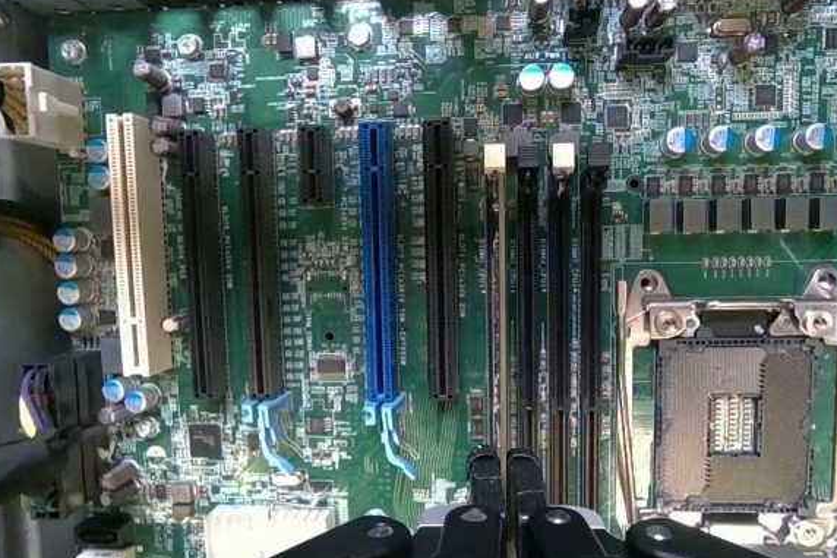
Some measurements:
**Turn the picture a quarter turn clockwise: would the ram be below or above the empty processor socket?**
above

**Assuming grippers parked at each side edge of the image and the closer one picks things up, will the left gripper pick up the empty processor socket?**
no

